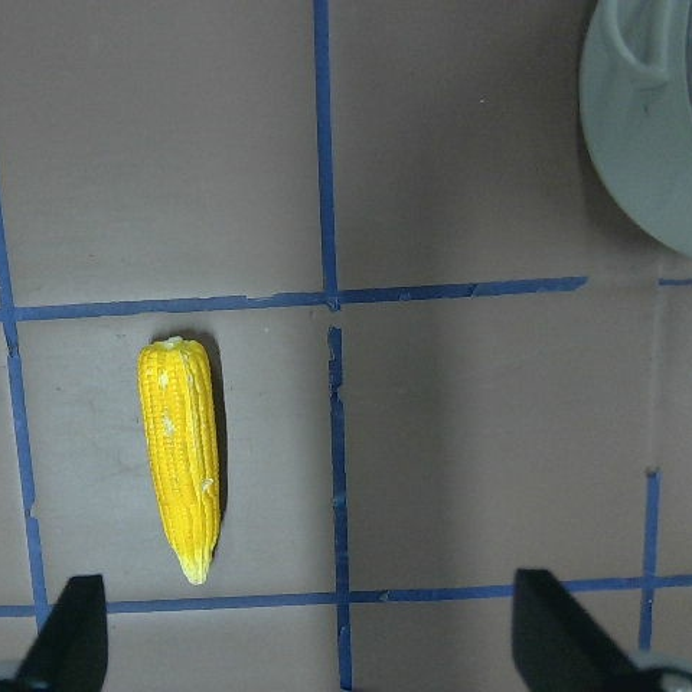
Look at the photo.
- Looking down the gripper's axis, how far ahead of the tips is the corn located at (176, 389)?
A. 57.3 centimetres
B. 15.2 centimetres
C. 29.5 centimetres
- C
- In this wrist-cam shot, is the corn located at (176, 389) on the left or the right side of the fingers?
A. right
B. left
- B
